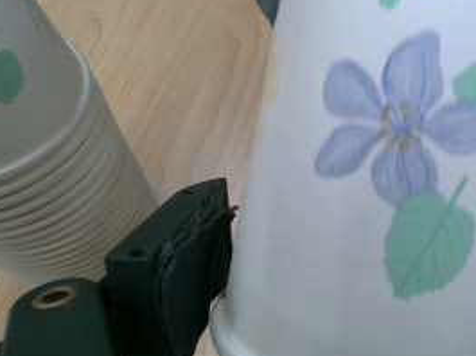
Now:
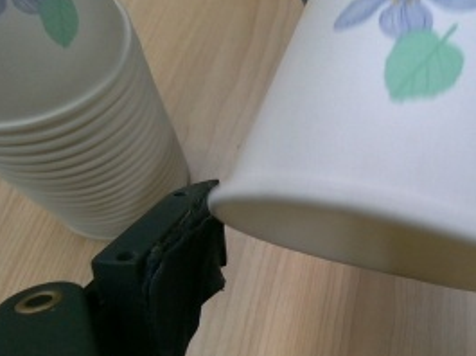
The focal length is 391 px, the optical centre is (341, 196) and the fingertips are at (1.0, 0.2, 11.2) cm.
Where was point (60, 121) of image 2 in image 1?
[6, 180]
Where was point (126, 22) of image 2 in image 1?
[85, 72]
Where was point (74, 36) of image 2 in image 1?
[18, 92]
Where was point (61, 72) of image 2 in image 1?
[4, 130]
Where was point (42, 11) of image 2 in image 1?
out of view
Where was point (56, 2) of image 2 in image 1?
out of view
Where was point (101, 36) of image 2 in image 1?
[53, 90]
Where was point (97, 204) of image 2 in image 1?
[57, 261]
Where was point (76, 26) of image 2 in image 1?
[21, 81]
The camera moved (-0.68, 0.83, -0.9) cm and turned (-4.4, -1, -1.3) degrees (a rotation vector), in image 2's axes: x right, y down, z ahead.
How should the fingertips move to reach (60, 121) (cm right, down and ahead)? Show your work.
Same point in image 1: (6, 180)
Lens distortion: small
Corrected for the turn = (6, 180) rotated by (4.4, 1, 1.3) degrees = (16, 143)
Shift in x = 16 − 60 = -44 px
Pixels from centre = 16 − 341 = -325 px
Depth = (focal length × move right − pixels from centre × move ahead) ÷ shift = (391 × (-0.68) − (-325) × (-0.9)) ÷ (-44) = (-265.88 − 292.5) ÷ (-44) = -558.38 ÷ (-44) = 12.7 cm
Right of the camera = (x − centre x) × depth ÷ focal length = (60 − 341) × 12.7 ÷ 391 = -9.1 cm
Down from the camera = (y − centre y) × depth ÷ focal length = (121 − 196) × 12.7 ÷ 391 = -2.4 cm
Offset = (right, down, depth) − fingertips = (-9.1, -2.4, 12.7) − (1.0, 0.2, 11.2) = (-10.1, -2.6, 1.5) cm
Would the fingertips close on that exact spot? no
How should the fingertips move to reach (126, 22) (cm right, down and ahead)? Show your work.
Same point in image 1: (85, 72)
Lens distortion: small
Corrected for the turn = (85, 72) rotated by (4.4, 1, 1.3) degrees = (91, 34)
Shift in x = 91 − 126 = -35 px
Pixels from centre = 91 − 341 = -250 px
Depth = (focal length × move right − pixels from centre × move ahead) ÷ shift = (391 × (-0.68) − (-250) × (-0.9)) ÷ (-35) = (-265.88 − 225) ÷ (-35) = -490.88 ÷ (-35) = 14.0 cm
Right of the camera = (x − centre x) × depth ÷ focal length = (126 − 341) × 14.0 ÷ 391 = -7.7 cm
Down from the camera = (y − centre y) × depth ÷ focal length = (22 − 196) × 14.0 ÷ 391 = -6.2 cm
Offset = (right, down, depth) − fingertips = (-7.7, -6.2, 14.0) − (1.0, 0.2, 11.2) = (-8.7, -6.4, 2.8) cm
Would the fingertips close on that exact spot? no
